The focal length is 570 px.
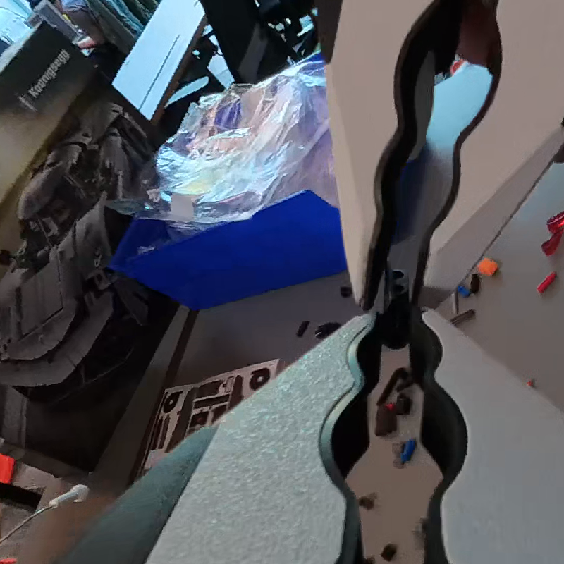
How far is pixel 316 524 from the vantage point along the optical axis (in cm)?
7.3

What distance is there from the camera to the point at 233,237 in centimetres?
52.6

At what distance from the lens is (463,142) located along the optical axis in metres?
0.145

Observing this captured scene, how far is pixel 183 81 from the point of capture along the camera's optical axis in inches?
119.90

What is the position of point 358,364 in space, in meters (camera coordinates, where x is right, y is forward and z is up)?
(0.016, 0.111, -0.017)

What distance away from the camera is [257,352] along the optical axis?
1.820ft

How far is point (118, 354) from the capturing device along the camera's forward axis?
0.663 m

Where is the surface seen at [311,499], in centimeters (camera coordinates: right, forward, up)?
(0.4, 7.7, -3.1)

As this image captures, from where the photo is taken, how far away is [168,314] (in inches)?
28.13

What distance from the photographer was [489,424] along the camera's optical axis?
0.087m

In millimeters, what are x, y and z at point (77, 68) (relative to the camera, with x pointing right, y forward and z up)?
(-200, 688, 210)

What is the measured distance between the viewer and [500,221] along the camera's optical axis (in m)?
0.147
